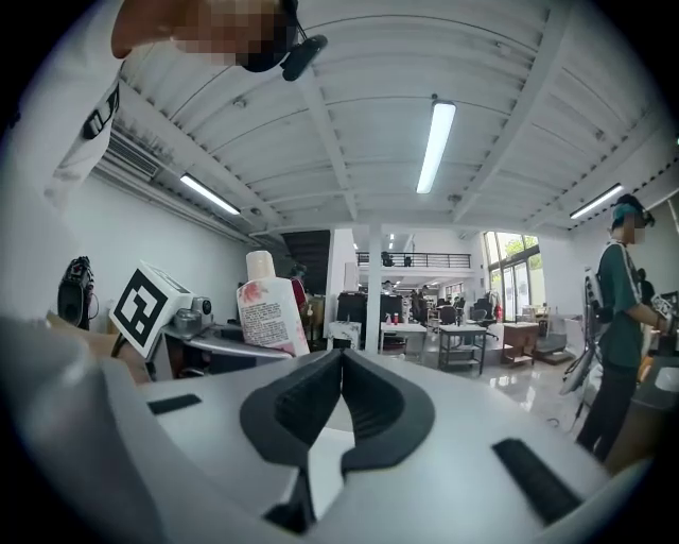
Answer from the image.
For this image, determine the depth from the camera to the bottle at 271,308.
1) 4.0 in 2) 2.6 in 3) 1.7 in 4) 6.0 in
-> 4)
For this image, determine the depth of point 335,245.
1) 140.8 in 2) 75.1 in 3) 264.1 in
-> 1)
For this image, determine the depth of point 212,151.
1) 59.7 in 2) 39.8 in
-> 1)
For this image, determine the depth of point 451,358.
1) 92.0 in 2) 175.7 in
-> 1)
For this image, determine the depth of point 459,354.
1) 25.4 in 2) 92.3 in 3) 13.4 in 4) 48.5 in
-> 2)
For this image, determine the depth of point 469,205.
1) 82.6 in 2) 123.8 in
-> 1)
